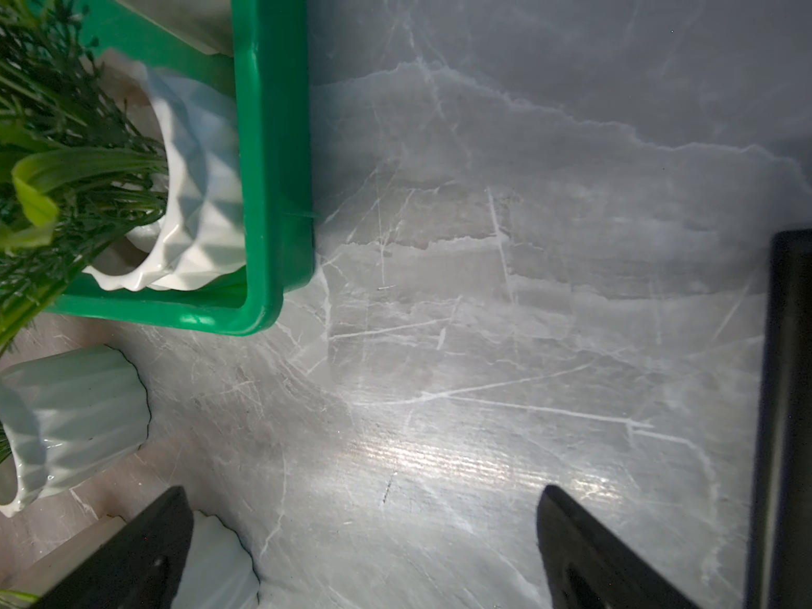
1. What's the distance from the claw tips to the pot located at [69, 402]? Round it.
0.24 m
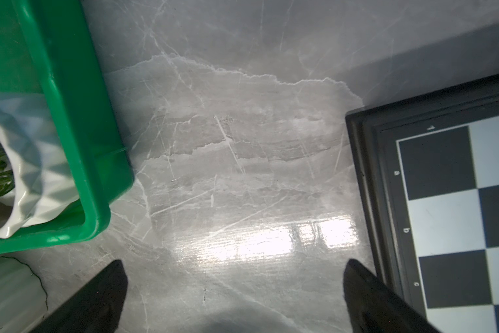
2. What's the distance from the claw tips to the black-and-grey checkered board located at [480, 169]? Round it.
0.15 m
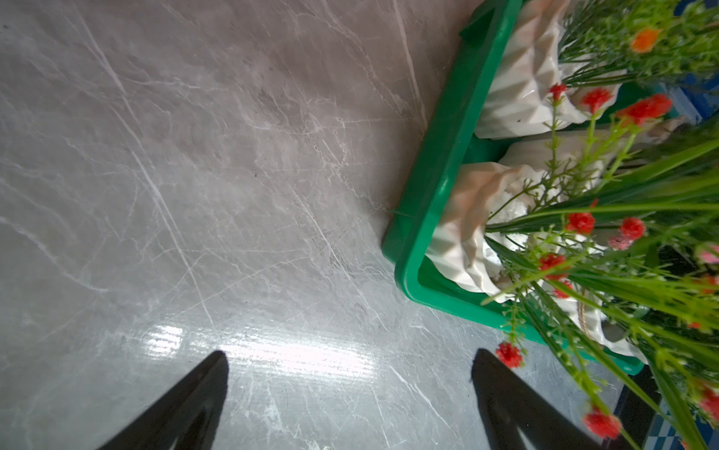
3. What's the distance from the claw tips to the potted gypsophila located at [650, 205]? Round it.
0.13 m
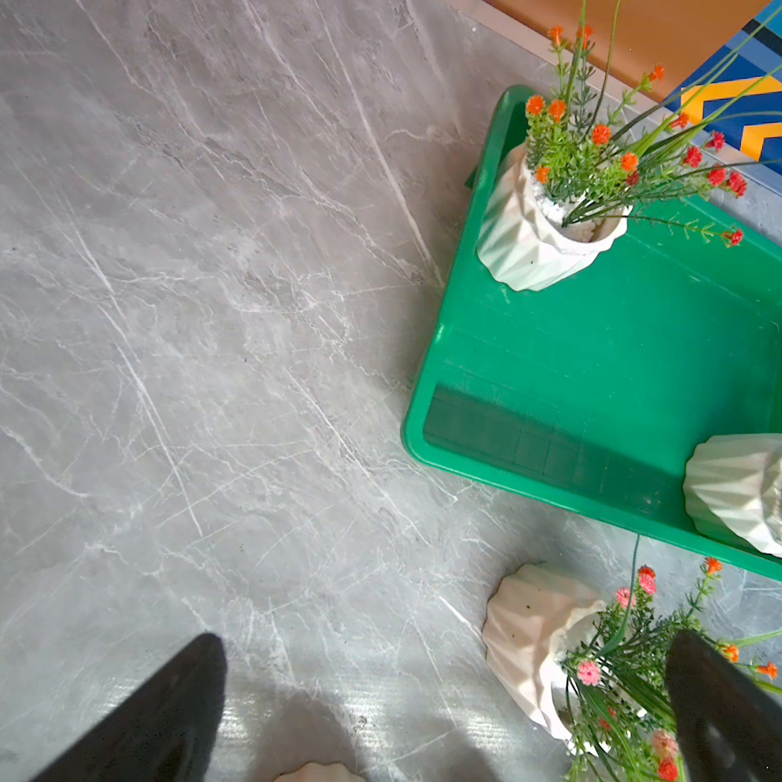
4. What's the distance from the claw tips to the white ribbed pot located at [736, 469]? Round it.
0.35 m
